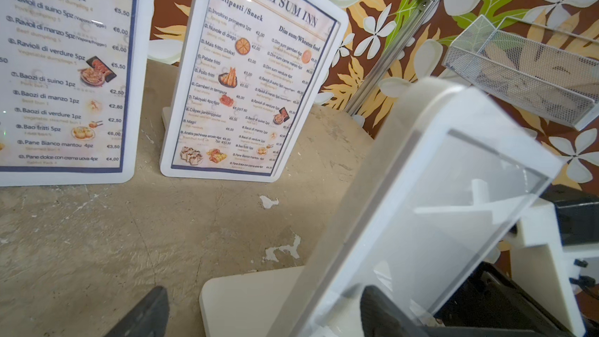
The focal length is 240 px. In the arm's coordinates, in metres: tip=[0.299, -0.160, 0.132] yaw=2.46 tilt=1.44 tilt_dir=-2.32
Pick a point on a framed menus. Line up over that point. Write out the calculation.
Framed menus: at (266, 30)
Spot straight below the gripper: below the picture
Gap right in the picture ≈ -0.029 m
Gap up in the picture ≈ 0.218 m
Picture right, in the arm's axes = (cos(yaw), sin(yaw)) = (cos(2.46), sin(2.46)) = (-0.777, 0.630)
Picture up, in the arm's axes = (-sin(yaw), cos(yaw)) = (-0.630, -0.777)
Move = gap right · picture right + gap up · picture up = -0.029 · (-0.777, 0.630) + 0.218 · (-0.630, -0.777) = (-0.115, -0.188) m
Goal = tip + move = (0.299, -0.160) + (-0.115, -0.188) = (0.184, -0.348) m
Length of the move = √((-0.115)² + (-0.188)²) = 0.220 m
Already lined up (within 0.02 m)? 0.220 ≥ 0.02, so no
